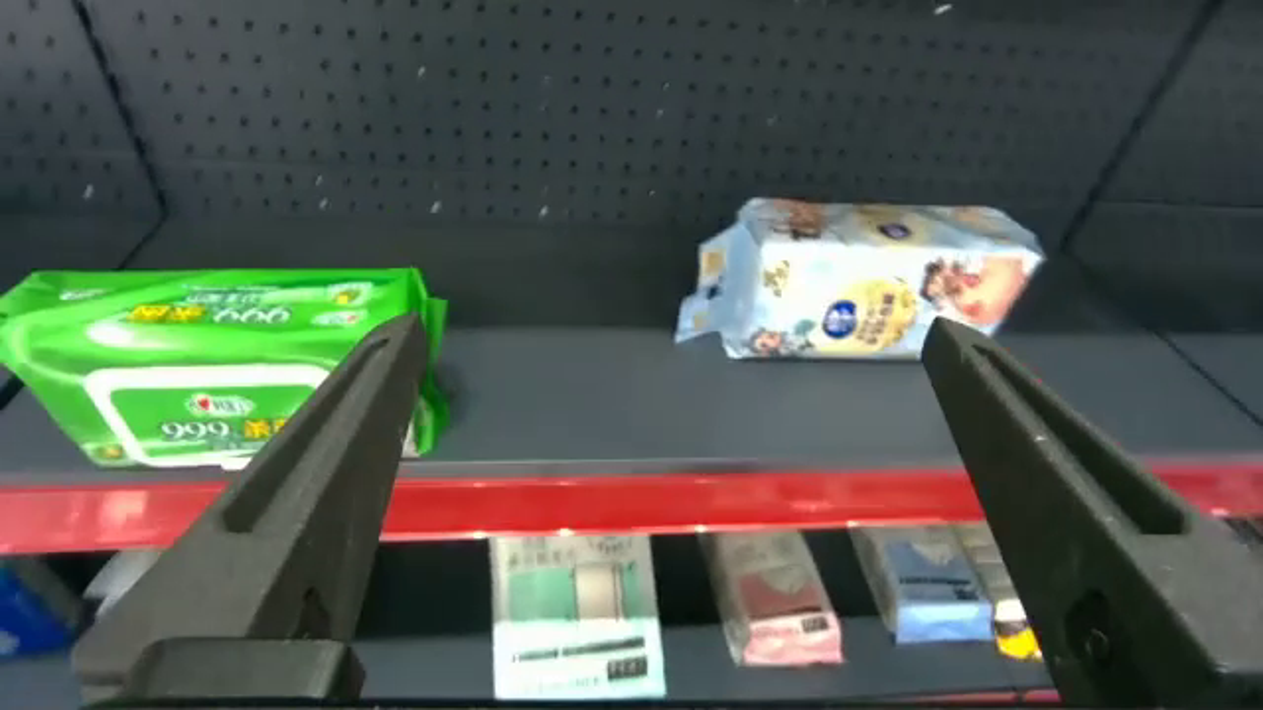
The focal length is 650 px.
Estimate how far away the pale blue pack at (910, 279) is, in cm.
46.1
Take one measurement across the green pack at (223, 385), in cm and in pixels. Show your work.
Physical size ≈ 11.4 cm
Endpoints: (222, 270), (224, 466)
Apparent size = √((224 − 222)² + (466 − 270)²) = 196 px
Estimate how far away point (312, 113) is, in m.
0.557
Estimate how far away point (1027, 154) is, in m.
0.635
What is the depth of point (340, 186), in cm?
59.5
